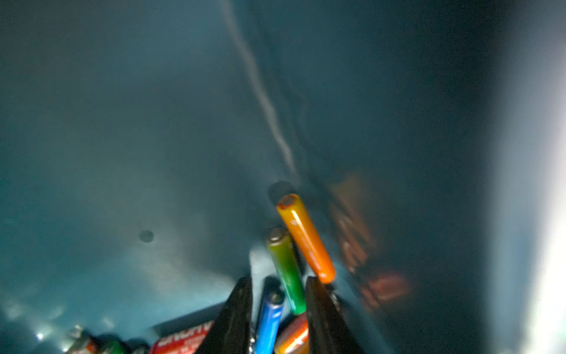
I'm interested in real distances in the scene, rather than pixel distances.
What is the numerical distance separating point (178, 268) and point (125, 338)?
52 millimetres

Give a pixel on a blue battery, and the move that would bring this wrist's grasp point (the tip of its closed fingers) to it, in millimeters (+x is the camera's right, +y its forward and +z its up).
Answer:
(268, 322), offset (-6, 1, -17)

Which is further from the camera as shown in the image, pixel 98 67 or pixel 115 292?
pixel 115 292

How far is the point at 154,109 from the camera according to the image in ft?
0.216

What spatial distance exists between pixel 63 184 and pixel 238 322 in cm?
7.8

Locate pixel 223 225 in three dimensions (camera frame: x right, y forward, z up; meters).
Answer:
(-0.025, 0.084, -0.020)

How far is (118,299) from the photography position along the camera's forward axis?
0.092 m

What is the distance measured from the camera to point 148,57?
0.199ft

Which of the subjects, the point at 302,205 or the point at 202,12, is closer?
the point at 202,12

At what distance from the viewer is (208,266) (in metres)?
0.091

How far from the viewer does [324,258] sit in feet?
0.286

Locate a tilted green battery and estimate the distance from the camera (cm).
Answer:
(286, 273), 8.7 cm

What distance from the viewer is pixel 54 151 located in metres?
0.067

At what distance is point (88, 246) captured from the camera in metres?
0.081

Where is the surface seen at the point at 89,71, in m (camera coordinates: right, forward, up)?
(-0.058, 0.060, 0.029)

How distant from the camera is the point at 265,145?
74 millimetres

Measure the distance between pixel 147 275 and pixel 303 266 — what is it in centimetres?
7.1

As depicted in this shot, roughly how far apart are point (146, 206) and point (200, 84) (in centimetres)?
4.9
